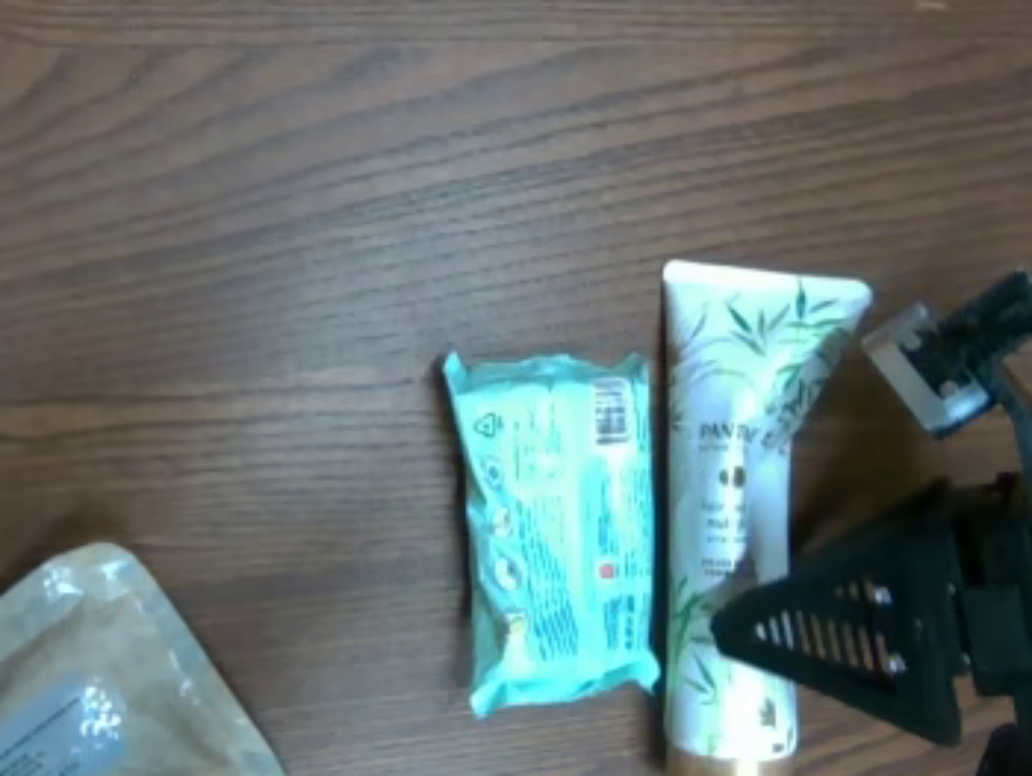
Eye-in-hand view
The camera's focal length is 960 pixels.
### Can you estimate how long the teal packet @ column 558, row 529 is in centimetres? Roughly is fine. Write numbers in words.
thirteen centimetres

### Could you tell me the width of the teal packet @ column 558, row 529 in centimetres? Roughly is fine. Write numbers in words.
seven centimetres

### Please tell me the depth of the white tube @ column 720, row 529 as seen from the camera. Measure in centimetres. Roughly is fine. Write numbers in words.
thirty-five centimetres

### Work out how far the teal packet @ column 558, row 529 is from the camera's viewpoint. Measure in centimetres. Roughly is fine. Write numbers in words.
thirty-five centimetres

